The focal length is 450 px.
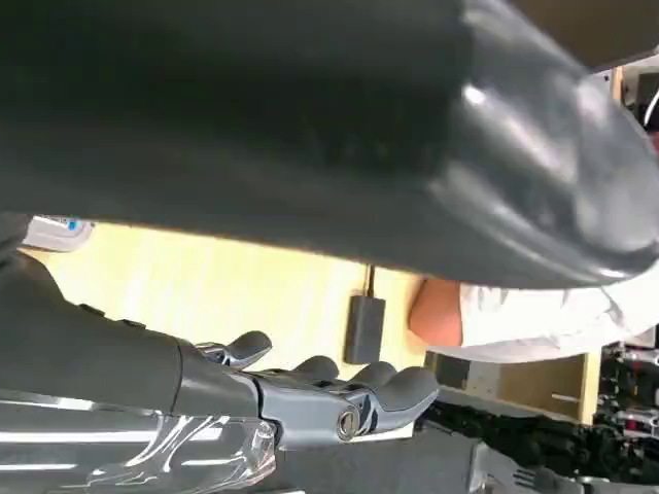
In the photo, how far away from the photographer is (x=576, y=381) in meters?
2.186

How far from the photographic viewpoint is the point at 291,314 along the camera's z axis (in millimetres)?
377

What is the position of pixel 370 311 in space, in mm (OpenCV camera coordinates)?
(41, 65, 450)

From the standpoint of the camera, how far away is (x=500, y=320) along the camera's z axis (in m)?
0.528

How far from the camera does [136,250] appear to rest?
0.257m

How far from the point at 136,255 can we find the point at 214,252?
6.0 cm

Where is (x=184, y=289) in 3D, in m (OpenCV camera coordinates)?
(-0.094, 0.028, 0.287)

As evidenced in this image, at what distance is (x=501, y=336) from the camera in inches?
21.48

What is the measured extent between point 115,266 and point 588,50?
12.43 inches

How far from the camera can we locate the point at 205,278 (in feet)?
0.986

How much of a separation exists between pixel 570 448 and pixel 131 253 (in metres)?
1.908

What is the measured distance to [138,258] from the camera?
0.259 metres

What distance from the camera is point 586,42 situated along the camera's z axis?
286mm

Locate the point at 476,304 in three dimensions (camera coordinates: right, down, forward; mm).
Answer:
(171, 67, 522)

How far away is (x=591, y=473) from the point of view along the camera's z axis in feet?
5.126
